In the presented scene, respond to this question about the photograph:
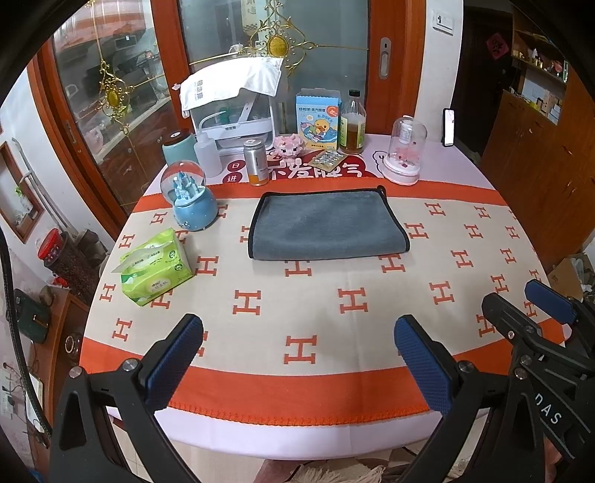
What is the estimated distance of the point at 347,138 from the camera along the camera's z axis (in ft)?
1.935

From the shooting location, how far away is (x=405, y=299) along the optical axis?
1.155 ft

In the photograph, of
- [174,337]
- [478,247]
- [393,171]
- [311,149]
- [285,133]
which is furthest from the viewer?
[285,133]

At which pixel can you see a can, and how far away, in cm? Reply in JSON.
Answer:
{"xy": [256, 167], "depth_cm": 51.1}

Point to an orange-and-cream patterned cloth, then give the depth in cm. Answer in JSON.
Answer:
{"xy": [320, 305], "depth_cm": 35.8}

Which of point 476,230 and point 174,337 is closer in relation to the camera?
point 174,337

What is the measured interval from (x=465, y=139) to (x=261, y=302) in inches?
130.77

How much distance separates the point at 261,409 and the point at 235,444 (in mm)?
71

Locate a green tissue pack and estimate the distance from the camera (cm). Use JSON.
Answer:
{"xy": [154, 268], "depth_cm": 34.4}

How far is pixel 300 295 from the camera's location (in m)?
0.371

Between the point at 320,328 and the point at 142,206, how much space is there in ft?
1.932

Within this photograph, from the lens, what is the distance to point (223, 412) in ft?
0.846

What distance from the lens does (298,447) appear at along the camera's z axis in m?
0.226

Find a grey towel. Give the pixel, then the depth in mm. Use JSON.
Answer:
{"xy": [327, 225], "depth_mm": 441}

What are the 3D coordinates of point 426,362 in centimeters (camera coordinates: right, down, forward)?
(5.5, 4.7, 7.6)

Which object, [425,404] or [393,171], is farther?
[393,171]

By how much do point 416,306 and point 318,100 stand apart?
0.557 m

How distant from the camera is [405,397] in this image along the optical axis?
256mm

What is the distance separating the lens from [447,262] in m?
0.387

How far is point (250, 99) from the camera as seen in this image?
0.517m

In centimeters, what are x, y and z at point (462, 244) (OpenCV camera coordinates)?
(37.1, -1.7, 41.1)
